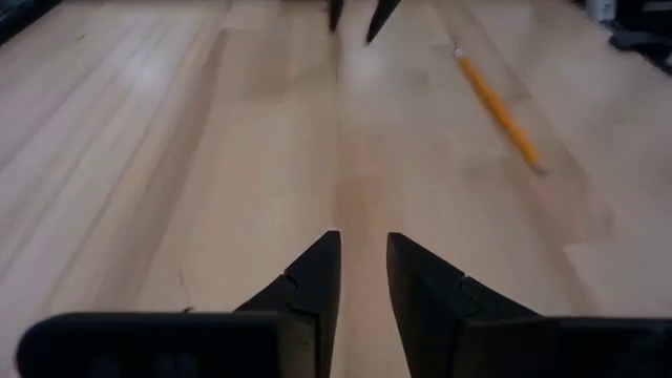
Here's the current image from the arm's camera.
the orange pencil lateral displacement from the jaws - 0.129 m to the right
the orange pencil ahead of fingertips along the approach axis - 0.224 m
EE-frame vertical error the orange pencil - 0.030 m up
